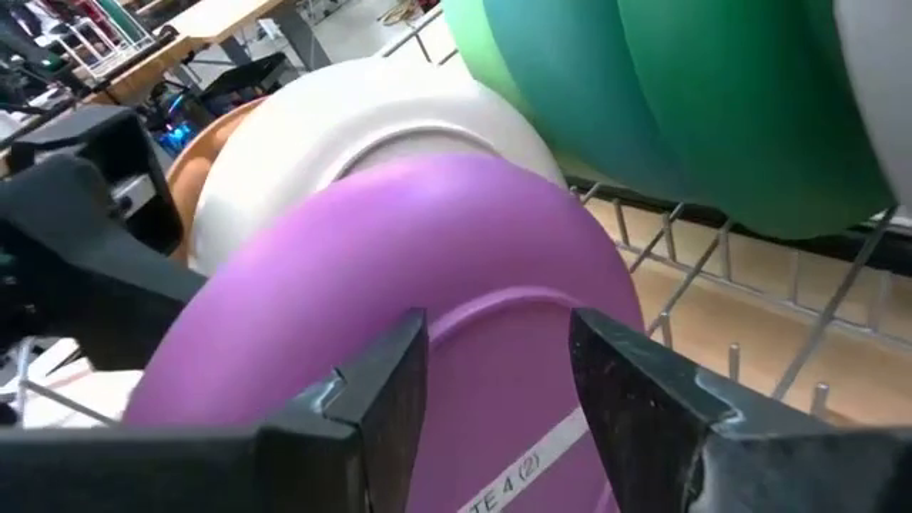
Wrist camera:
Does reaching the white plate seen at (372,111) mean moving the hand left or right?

Left.

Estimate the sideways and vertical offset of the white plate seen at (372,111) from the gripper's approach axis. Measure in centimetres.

Left 4.5 centimetres and up 4.5 centimetres.

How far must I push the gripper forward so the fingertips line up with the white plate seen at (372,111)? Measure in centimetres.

~10.1 centimetres.

